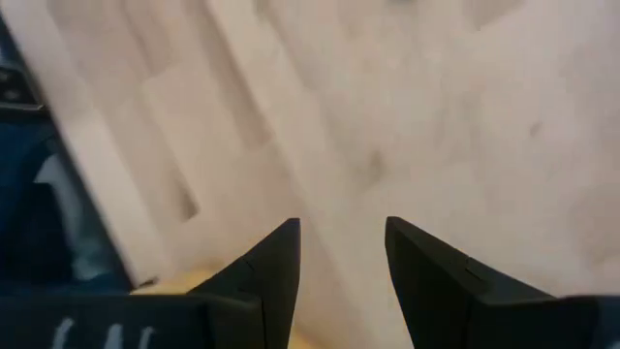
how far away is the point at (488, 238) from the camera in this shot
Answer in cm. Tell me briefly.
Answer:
From the lens, the point at (488, 238) is about 26.3 cm away.
